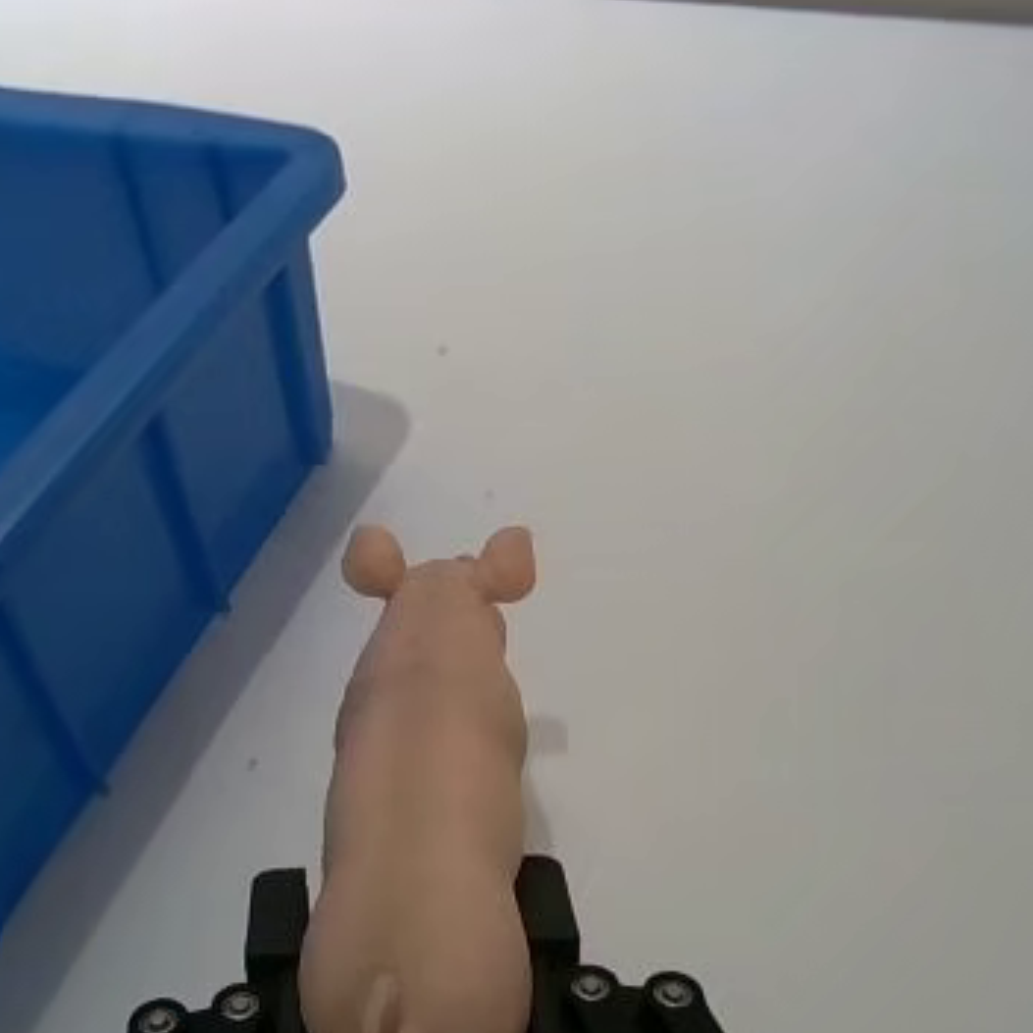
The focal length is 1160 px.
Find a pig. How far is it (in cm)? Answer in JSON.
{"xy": [416, 957], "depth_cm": 14.6}
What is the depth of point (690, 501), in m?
0.254
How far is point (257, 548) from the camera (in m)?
0.254
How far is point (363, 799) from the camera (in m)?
0.162
